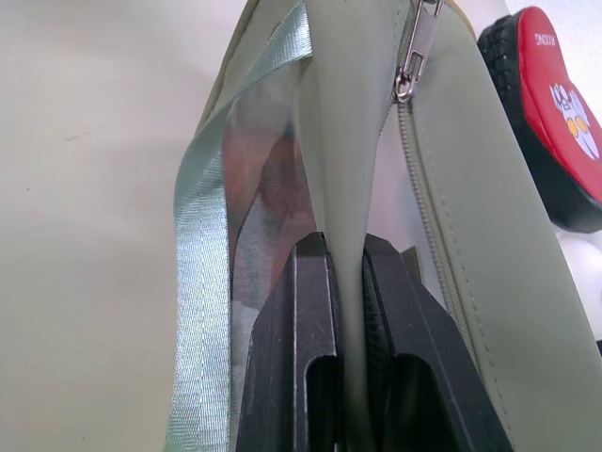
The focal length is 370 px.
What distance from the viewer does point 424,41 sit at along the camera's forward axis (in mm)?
105

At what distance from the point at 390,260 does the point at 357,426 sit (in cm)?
3.0

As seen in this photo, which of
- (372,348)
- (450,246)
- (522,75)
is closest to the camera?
(372,348)

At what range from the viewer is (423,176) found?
0.333 feet

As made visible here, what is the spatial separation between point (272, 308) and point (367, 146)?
0.040 metres

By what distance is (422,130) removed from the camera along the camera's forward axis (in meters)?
0.105

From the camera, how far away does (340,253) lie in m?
0.073

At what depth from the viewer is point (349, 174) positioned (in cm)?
7.7

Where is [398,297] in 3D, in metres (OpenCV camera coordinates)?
(0.018, 0.012, 0.064)

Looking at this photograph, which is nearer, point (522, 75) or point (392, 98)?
point (392, 98)

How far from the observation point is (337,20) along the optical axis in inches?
3.37

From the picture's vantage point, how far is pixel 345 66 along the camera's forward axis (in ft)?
0.271

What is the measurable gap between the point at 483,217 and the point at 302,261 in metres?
0.058

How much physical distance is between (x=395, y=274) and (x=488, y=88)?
0.080m

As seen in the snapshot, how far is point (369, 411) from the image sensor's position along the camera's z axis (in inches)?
2.53

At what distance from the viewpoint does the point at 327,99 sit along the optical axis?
3.15 inches

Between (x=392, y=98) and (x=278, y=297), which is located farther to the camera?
(x=392, y=98)

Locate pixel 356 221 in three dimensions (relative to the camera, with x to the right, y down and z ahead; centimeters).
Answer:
(1.2, -0.1, 7.5)

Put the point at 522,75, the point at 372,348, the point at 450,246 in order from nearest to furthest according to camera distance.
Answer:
the point at 372,348 < the point at 450,246 < the point at 522,75

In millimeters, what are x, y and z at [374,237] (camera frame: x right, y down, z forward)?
(16, 3, 77)

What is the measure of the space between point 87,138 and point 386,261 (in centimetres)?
19.9

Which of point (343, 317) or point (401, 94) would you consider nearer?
point (343, 317)
